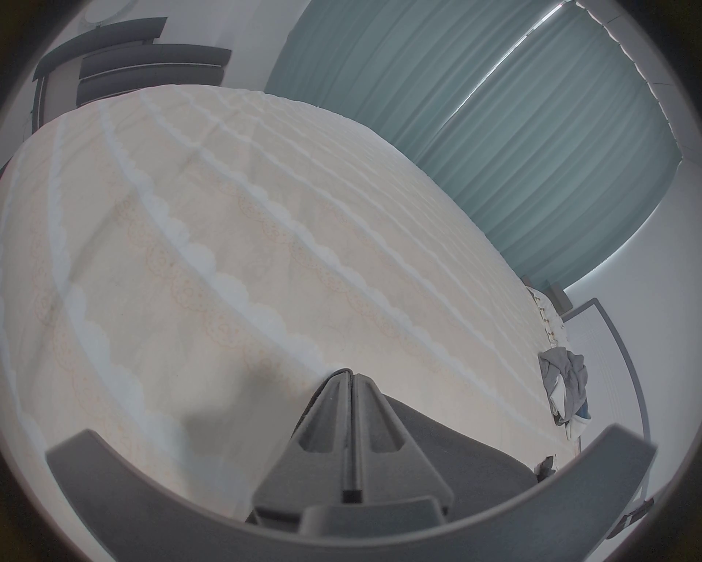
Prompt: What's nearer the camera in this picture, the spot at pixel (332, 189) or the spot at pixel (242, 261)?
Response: The spot at pixel (242, 261)

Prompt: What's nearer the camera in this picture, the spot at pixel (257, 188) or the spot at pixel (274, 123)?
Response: The spot at pixel (257, 188)

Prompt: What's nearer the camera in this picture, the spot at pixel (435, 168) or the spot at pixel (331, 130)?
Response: The spot at pixel (331, 130)

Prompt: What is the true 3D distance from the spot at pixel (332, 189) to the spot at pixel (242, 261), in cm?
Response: Around 16.4 cm

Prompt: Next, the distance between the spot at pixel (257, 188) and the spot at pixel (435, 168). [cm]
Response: Around 143.5 cm

